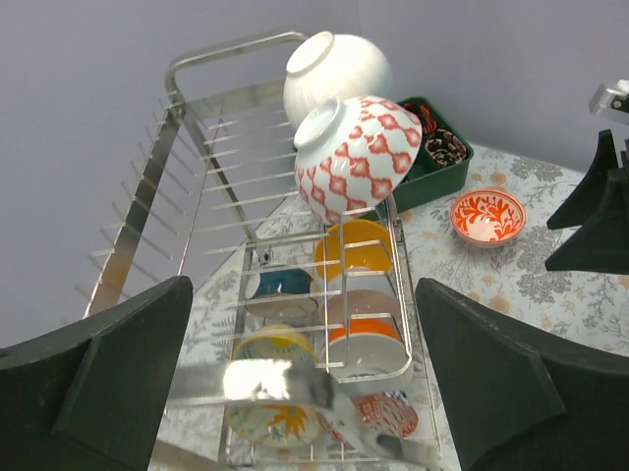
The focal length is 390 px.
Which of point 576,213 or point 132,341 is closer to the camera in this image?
point 132,341

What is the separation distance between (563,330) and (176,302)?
605mm

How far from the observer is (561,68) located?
645mm

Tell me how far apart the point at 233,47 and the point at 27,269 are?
16.26 inches

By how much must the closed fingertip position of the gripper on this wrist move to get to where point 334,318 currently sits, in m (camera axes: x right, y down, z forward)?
(0.040, 0.092, 0.385)

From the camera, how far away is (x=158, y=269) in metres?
0.702

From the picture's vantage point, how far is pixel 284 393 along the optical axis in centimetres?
18.6

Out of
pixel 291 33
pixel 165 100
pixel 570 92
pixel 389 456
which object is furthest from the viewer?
pixel 570 92

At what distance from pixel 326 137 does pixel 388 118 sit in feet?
0.155

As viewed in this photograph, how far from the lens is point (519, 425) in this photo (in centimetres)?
7.9

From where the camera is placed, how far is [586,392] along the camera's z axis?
0.060 m

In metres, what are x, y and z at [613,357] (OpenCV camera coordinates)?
(0.060, 0.023, 0.074)

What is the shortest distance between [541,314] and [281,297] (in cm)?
39.7

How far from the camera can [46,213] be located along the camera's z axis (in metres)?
0.525

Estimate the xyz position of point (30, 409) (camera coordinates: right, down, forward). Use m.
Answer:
(-0.046, 0.029, 0.064)

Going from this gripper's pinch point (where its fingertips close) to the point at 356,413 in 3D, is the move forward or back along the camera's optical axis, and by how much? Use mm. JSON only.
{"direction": "forward", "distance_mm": 117}

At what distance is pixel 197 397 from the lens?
0.190 m

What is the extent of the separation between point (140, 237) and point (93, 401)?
0.322m

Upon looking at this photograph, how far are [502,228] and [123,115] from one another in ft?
2.080

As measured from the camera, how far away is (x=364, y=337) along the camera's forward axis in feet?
1.550

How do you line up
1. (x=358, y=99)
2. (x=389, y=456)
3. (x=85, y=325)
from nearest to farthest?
(x=85, y=325), (x=358, y=99), (x=389, y=456)

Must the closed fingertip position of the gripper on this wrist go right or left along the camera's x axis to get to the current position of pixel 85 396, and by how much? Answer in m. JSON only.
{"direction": "left", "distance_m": 0.045}

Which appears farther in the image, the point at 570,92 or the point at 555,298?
the point at 570,92

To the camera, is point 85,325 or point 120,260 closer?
point 85,325

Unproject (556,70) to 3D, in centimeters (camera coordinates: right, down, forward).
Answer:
(42.8, -28.9, 65.1)

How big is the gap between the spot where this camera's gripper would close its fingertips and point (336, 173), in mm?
147

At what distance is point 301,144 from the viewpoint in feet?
0.972
